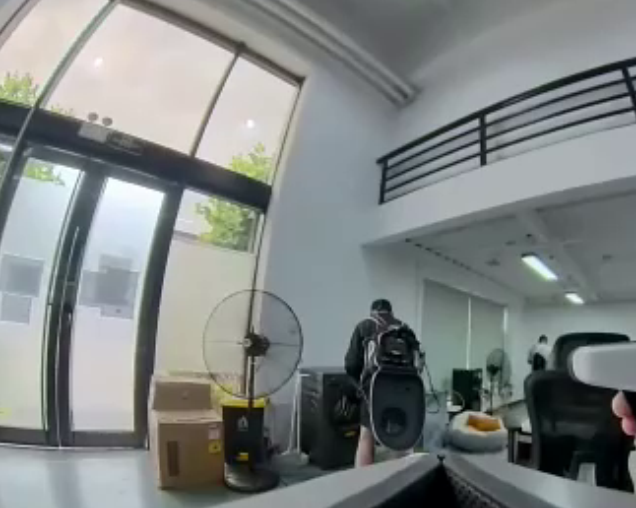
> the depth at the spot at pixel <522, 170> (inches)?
~88.7 in
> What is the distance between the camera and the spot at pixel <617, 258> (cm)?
~294.0 cm
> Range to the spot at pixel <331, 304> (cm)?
~357.6 cm
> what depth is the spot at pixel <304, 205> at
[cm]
~364.3 cm
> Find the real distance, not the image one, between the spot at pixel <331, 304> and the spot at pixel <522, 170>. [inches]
~99.9 in
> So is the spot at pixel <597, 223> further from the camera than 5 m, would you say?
no
